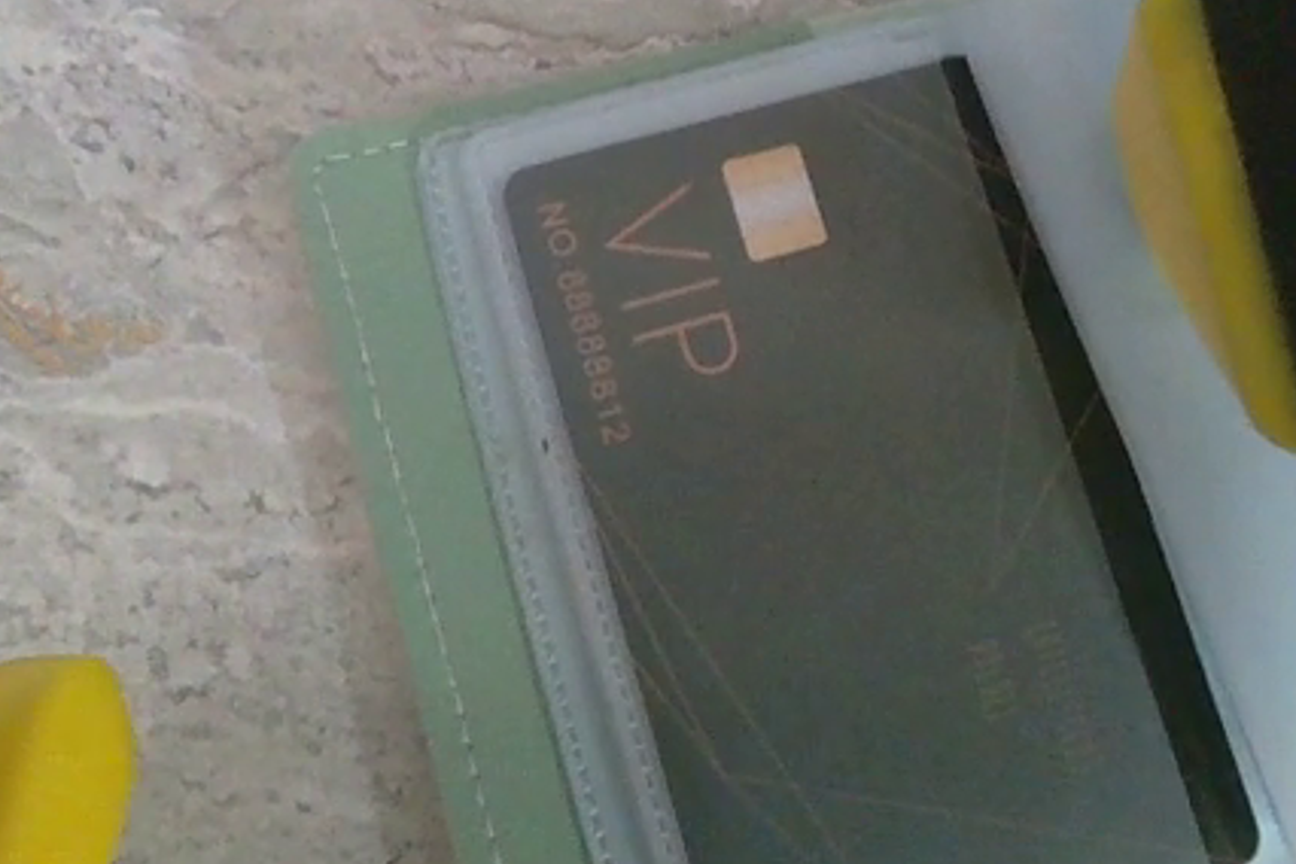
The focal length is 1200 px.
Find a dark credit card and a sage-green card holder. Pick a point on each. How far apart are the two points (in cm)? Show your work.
Dark credit card: at (944, 749), depth ≈ 11.4 cm
Sage-green card holder: at (877, 613), depth ≈ 11.6 cm
Difference across the image ≈ 1.4 cm
Depth difference = 11.6 − 11.4 = 0.2 cm
Distance = √(difference across the image² + depth difference²) = √(1.4² + 0.2²) = 1.4 cm
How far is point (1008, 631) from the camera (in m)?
0.12
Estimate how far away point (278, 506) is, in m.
0.12
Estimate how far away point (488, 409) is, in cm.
11.9
